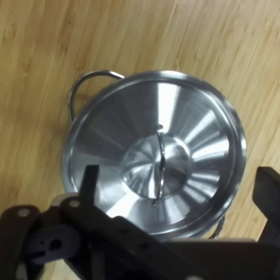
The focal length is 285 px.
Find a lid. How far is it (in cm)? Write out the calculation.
Location: (141, 152)
Endpoints: (64, 143), (245, 163)
Size in the image = √((245 − 64)² + (163 − 143)²) = 182 px
Real size ≈ 11.9 cm
Depth = focal length × real size ÷ size in the image = 285 × 11.9 ÷ 182 = 18.6 cm
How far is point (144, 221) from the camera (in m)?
0.188
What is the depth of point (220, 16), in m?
0.223
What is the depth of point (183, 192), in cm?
18.7
